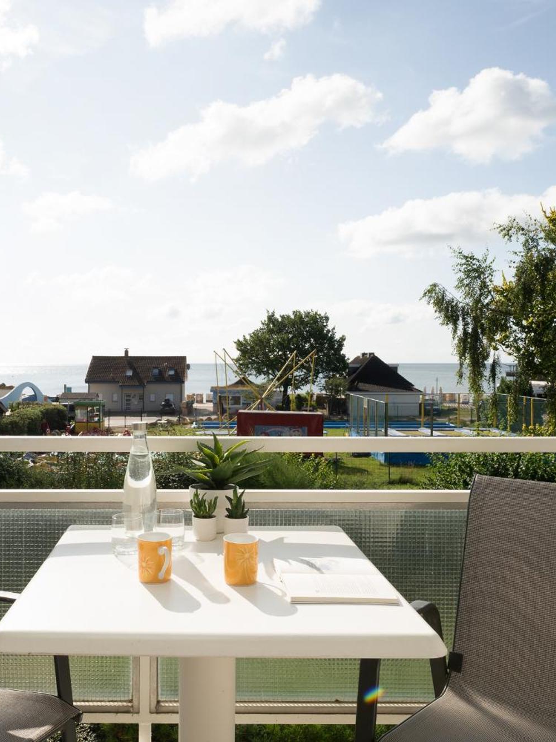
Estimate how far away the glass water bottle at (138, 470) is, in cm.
179.9
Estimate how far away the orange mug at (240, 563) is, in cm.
145.4
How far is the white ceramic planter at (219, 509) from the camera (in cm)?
185.9
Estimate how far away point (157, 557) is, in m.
1.459
